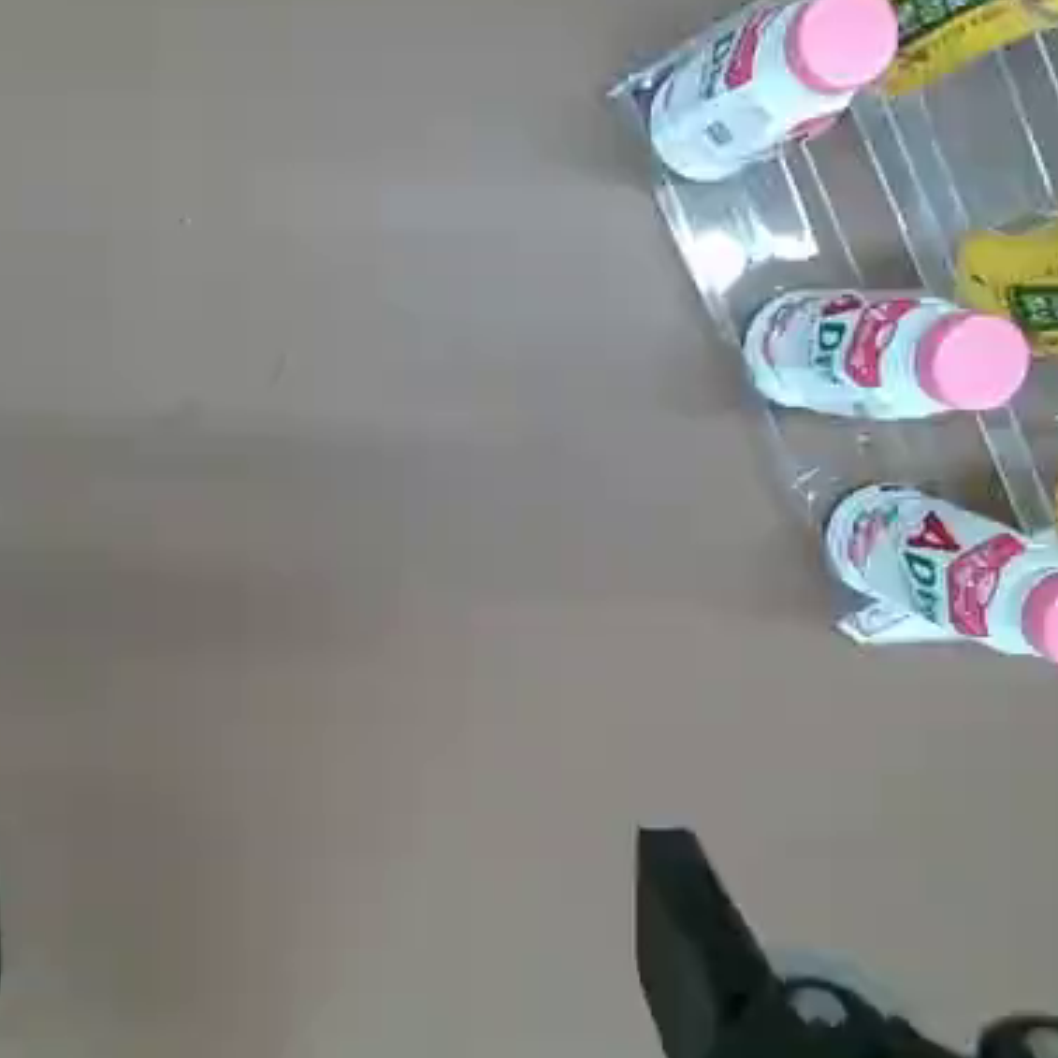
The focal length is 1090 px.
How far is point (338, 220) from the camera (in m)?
0.620
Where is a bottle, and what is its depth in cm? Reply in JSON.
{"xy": [1003, 593], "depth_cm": 47.6}
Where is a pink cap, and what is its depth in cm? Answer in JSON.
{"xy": [846, 32], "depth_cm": 41.9}
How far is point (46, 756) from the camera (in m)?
0.658
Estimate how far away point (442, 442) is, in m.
0.636
